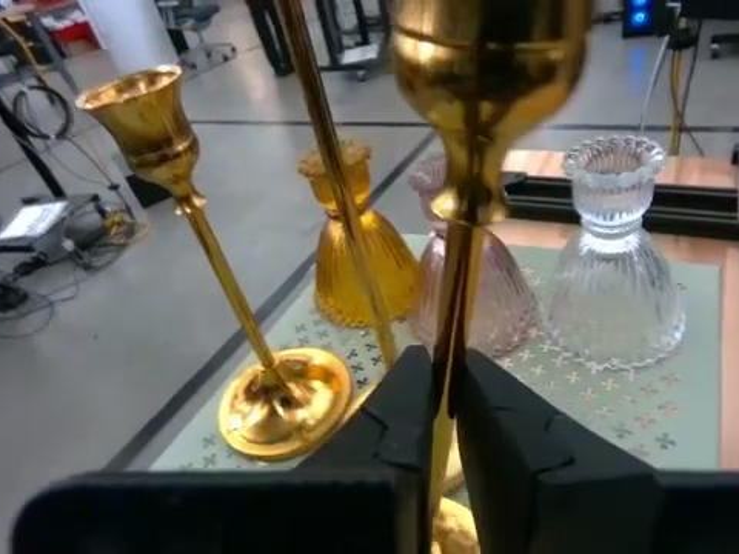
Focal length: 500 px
Can you tell how much farther the camera is from the surface at (x=51, y=376) than from the surface at (x=555, y=517)? In inches, please. A rough figure will do. My estimate is 75 inches.
Can you tell how much farther the camera is from the surface at (x=216, y=219) than from the gold candle stick holder near (x=474, y=93)? In inches, please. A rough figure will do. My estimate is 99 inches.
Can you tell how much farther the camera is from the surface at (x=544, y=271) than from the surface at (x=505, y=487)? In inches, please. A rough figure will do. My estimate is 8 inches.
Depth reading at the surface at (x=518, y=302)? In inches, please. A rough figure will do. Close to 10 inches.
Give me the direct distance from the gold candle stick holder near (x=474, y=93) to the surface at (x=665, y=385). In inches, please. A rough figure will do. Approximately 8 inches.
Distance of the surface at (x=505, y=487) relative to the surface at (x=544, y=271)? In inches, please. A rough figure will do. approx 9 inches
From the camera, how far is the surface at (x=665, y=385)? In inches, please. A rough figure will do. It's 8 inches away.
